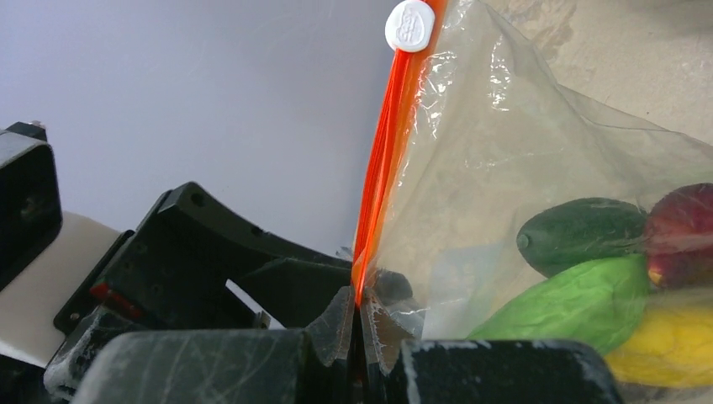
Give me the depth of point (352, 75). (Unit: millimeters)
Roughly 603 millimeters
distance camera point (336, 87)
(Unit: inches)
Roughly 23.5 inches
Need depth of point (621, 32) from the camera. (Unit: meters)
Roughly 0.302 meters
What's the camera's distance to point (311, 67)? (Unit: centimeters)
Roughly 57.1 centimeters
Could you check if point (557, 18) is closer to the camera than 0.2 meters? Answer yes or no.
No
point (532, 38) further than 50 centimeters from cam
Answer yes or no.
No
